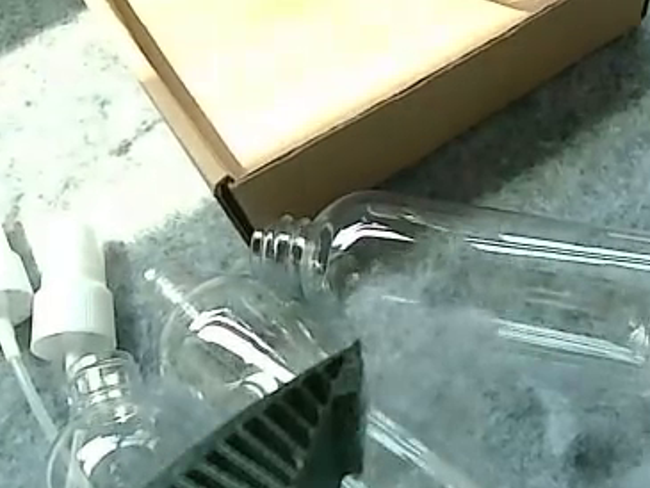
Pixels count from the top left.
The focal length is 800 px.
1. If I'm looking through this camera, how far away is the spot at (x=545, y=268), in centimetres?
22.9 centimetres
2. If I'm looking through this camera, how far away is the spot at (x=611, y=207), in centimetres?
23.3 centimetres
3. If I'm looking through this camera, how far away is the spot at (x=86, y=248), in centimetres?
24.7 centimetres
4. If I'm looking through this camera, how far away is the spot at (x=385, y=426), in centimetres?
21.9 centimetres
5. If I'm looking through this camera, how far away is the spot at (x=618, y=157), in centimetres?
24.0 centimetres
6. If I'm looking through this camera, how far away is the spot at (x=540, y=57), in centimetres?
24.0 centimetres
